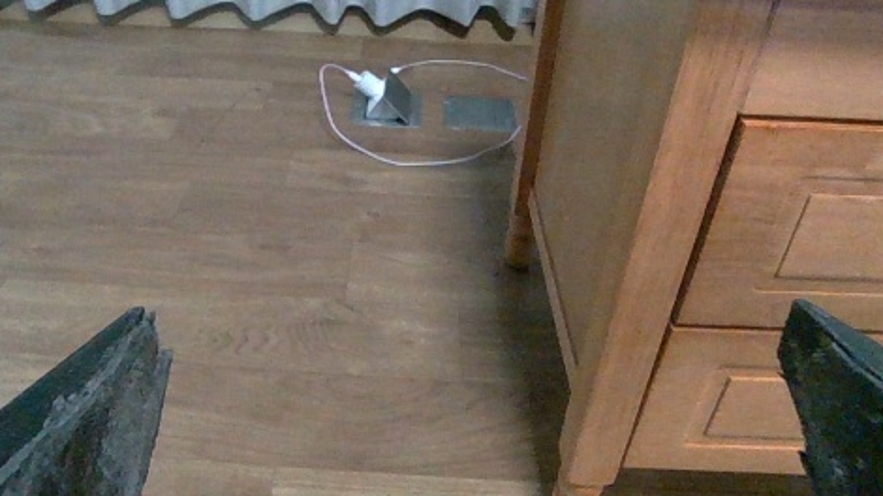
Moving forward 20 centimeters along where it's aimed, does the hand stay short of the drawer at (865, 220)? Write 1 for yes and 0 for no.
Answer: 1
Right or left: which way to slide the gripper toward the drawer at (865, 220)?
Answer: right
